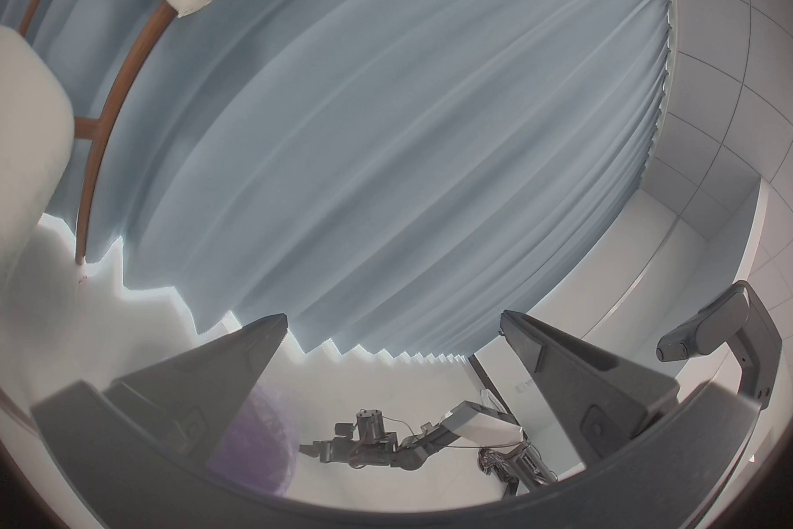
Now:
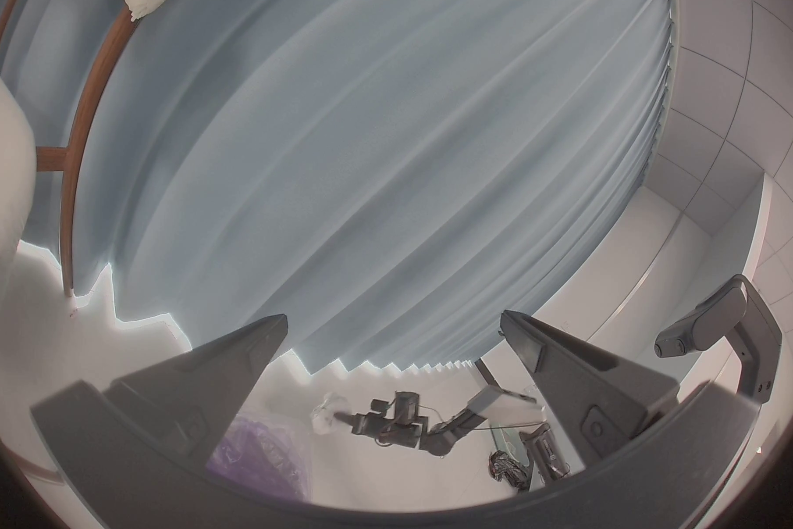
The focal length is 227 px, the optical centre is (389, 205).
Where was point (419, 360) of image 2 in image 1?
[411, 348]
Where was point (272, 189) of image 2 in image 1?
[276, 166]
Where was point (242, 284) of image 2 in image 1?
[245, 251]
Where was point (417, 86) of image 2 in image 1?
[405, 79]
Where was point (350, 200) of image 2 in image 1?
[344, 175]
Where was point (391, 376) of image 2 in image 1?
[384, 363]
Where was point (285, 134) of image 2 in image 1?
[290, 119]
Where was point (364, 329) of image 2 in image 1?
[356, 308]
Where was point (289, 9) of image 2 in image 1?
[296, 14]
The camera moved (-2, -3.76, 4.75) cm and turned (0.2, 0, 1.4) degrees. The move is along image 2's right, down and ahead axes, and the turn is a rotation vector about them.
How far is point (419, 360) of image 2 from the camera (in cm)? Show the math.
In image 1: (411, 348)
Lens distortion: too large to triangulate
Depth ~ 107.9 cm
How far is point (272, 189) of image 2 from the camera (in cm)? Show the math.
In image 1: (276, 166)
Lens distortion: too large to triangulate
Depth ~ 32.7 cm
